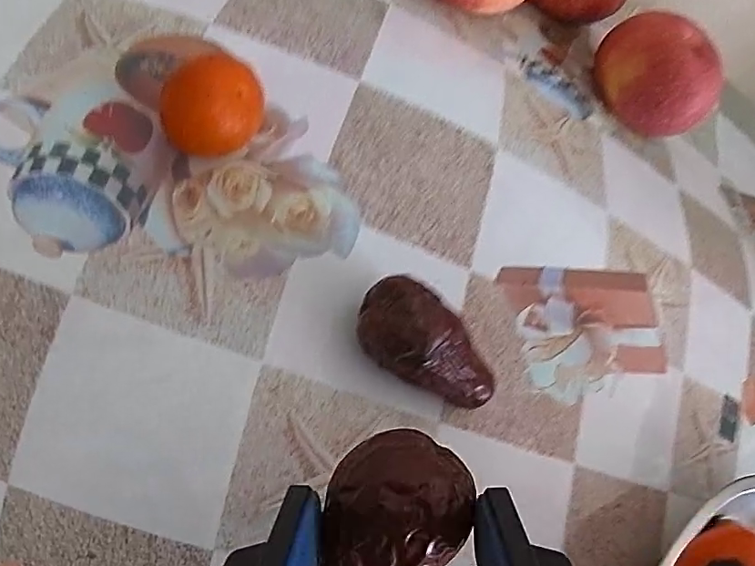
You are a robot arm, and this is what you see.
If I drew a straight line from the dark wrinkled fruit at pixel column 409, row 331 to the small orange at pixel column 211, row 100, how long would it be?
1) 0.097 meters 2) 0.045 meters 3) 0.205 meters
1) 0.097 meters
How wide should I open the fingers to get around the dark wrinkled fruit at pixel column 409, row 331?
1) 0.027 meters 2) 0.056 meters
1) 0.027 meters
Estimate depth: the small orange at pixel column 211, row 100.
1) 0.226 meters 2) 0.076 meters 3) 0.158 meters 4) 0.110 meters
3) 0.158 meters
